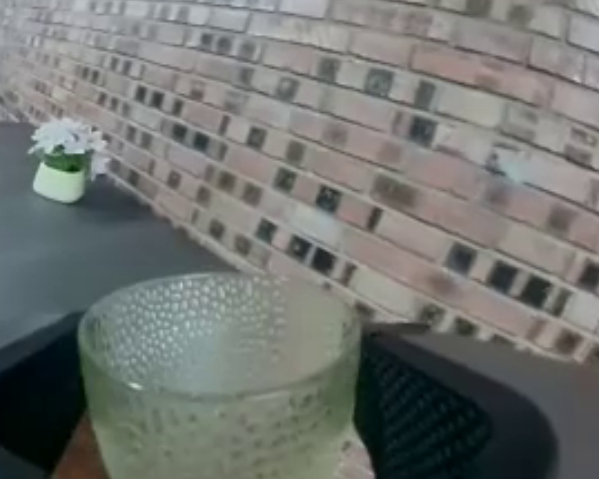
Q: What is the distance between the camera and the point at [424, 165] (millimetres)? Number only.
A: 584
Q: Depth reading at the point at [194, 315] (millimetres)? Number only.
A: 107
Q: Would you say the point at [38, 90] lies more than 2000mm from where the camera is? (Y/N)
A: N
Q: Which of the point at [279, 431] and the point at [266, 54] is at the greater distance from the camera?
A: point at [266, 54]
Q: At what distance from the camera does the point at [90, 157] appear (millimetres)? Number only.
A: 680
